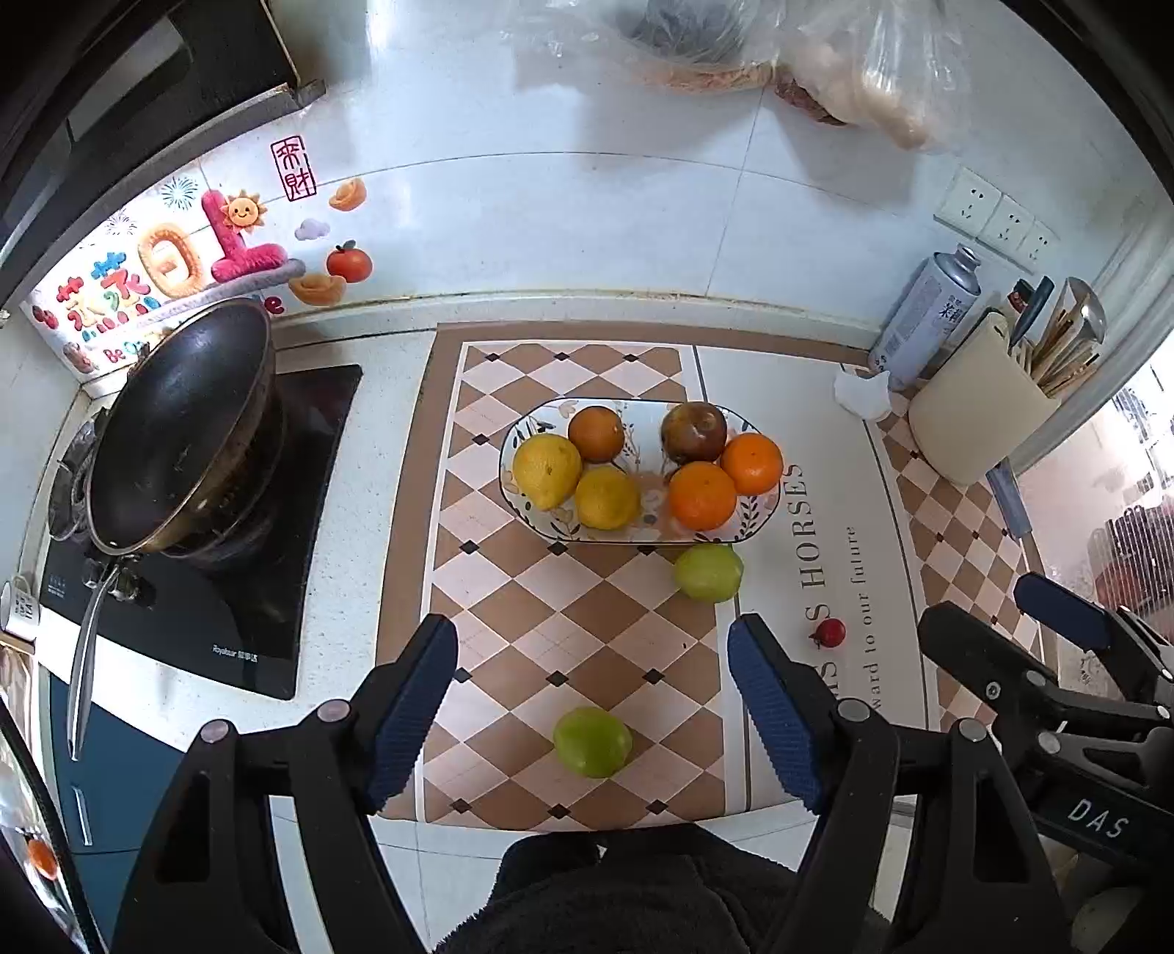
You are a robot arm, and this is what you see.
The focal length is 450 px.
If objects were handed over in order from the top of the image to the bottom, which of the green fruit at pixel x=593, y=743 or the brownish fruit at pixel x=596, y=432 would be handed over first? the brownish fruit
Taking the top-left corner as the origin, which would have the minimum y pixel coordinate, the lemon at pixel x=548, y=465 or the green fruit at pixel x=593, y=743? the lemon
